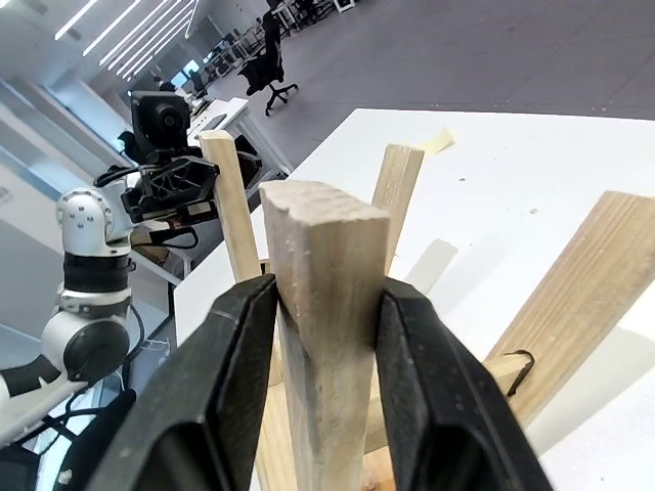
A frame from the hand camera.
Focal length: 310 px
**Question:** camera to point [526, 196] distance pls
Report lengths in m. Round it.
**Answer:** 0.36m

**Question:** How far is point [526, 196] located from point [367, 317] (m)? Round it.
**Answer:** 0.36m

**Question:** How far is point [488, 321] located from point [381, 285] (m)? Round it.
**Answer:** 0.26m

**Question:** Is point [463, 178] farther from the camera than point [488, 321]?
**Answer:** yes

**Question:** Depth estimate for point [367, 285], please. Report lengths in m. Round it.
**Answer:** 0.08m

